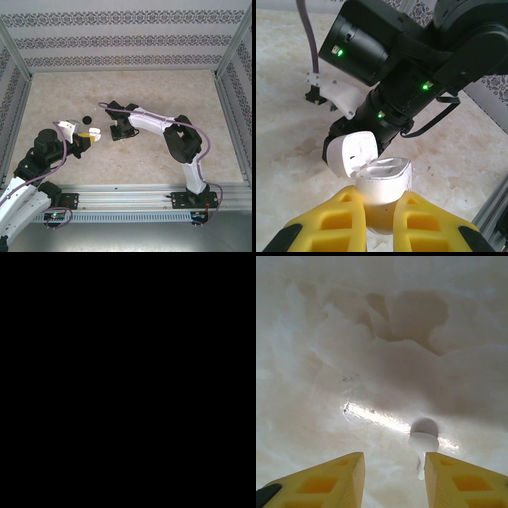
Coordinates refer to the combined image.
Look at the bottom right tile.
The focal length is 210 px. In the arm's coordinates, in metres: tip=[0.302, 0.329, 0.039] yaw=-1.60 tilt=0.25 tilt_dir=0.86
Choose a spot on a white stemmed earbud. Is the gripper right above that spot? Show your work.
White stemmed earbud: at (423, 446)
Where the gripper would land: (404, 430)
Error right in the image ≈ 0.012 m
Error up in the image ≈ -0.006 m
Image right, in the arm's axes = (cos(yaw), sin(yaw)) = (cos(-1.60), sin(-1.60)) = (-0.029, -1.000)
Image up, in the arm's axes = (-sin(yaw), cos(yaw)) = (1.000, -0.029)
Move = error right × image right + error up × image up = 0.012 × (-0.029, -1.000) + (-0.006) × (1.000, -0.029) = (-0.006, -0.012) m
New position = tip + move = (0.302, 0.329) + (-0.006, -0.012) = (0.296, 0.317) m
Length of the move = √((-0.006)² + (-0.012)²) = 0.013 m
Lined up (within 0.02 m)? 0.013 < 0.02, so yes
